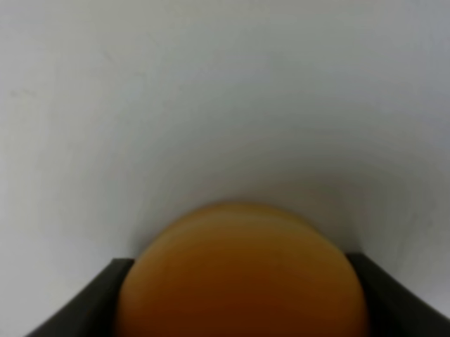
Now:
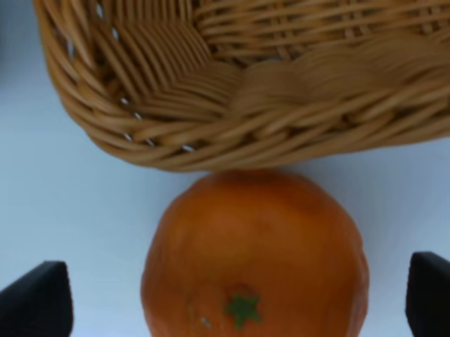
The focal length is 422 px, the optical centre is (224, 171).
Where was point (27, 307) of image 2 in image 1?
on the gripper
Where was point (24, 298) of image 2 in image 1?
on the gripper
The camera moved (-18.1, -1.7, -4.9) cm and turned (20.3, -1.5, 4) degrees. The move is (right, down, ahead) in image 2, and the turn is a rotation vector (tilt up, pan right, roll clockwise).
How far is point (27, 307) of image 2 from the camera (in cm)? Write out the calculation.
In image 1: it moves with the camera, so can't triangulate
Depth ~ 9.7 cm
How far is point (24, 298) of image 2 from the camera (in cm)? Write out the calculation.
In image 1: it moves with the camera, so can't triangulate
Depth ~ 9.6 cm
